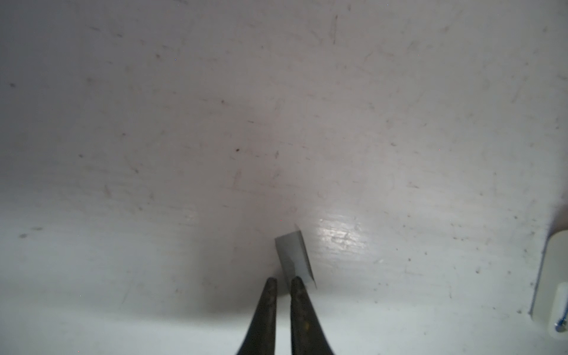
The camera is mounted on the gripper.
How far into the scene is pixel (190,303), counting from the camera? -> 9.6cm.
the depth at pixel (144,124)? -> 7.8cm.
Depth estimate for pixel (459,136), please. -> 8.8cm.
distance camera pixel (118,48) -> 7.2cm.
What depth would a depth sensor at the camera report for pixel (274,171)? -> 8.6cm.
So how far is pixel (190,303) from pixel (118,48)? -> 10.5cm.
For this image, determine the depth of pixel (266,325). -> 6.6cm.
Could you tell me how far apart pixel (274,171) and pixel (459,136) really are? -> 8.3cm.
